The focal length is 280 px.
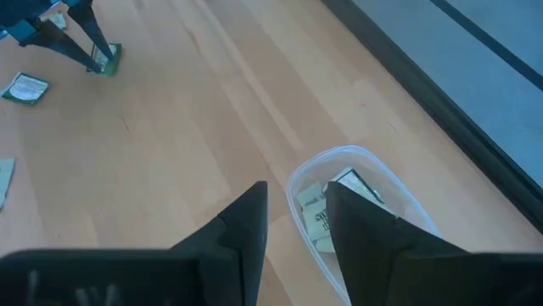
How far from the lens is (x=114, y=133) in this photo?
1.053 feet

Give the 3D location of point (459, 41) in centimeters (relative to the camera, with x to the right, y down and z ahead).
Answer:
(94.0, -56.3, 138.2)

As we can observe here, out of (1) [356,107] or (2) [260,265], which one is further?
(1) [356,107]

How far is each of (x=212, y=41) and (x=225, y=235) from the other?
35.8 cm

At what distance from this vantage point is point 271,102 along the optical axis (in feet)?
1.077

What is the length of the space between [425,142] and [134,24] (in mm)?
409

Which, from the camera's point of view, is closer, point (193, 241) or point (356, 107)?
point (193, 241)

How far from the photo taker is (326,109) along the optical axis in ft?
1.052

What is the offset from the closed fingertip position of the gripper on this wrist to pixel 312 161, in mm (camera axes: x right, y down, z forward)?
(26, -11, 144)

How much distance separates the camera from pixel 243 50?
363 millimetres

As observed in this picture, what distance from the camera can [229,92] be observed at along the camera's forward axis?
1.105 feet

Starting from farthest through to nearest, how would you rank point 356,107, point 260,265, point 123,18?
point 123,18 > point 356,107 > point 260,265

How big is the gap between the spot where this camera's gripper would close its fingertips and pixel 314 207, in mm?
160

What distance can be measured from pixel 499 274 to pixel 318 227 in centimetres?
22.6

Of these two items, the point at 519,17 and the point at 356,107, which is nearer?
the point at 356,107

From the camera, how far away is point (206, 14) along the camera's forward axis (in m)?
0.392

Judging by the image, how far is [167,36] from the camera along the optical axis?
14.89 inches

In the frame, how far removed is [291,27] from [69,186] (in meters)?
0.330

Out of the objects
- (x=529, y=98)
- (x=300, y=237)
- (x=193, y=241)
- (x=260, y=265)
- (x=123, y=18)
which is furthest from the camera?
(x=529, y=98)

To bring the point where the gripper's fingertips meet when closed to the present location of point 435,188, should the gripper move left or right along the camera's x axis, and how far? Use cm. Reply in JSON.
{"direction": "right", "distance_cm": 15.1}

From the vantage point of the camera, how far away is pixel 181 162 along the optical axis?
0.992 ft

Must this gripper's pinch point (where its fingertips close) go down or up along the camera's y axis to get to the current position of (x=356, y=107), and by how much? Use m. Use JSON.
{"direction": "up", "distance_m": 0.071}

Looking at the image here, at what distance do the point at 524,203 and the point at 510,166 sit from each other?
3.7cm

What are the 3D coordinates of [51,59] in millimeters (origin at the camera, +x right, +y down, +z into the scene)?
(-299, -127, 370)

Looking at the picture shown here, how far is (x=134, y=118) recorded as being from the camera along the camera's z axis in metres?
0.328

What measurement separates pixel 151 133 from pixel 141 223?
10.4 centimetres

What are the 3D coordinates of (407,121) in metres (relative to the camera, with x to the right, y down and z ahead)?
(0.150, -0.035, 0.306)
